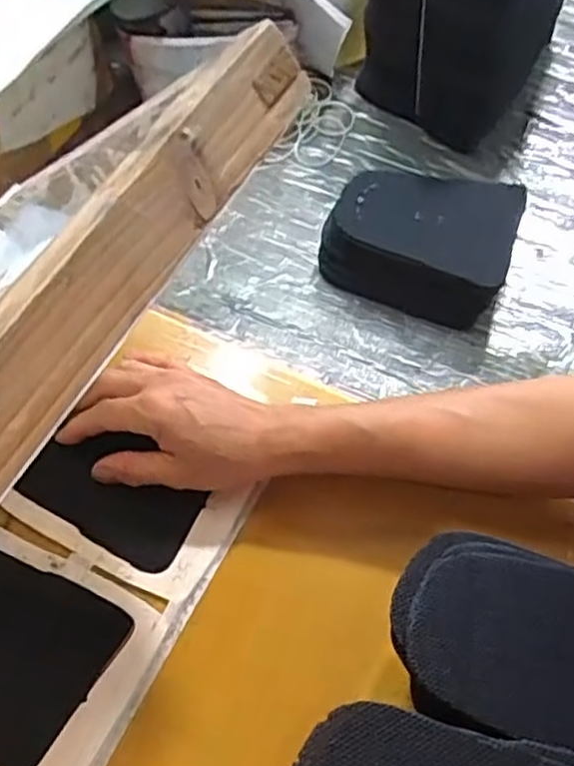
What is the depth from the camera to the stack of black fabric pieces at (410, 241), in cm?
54.0
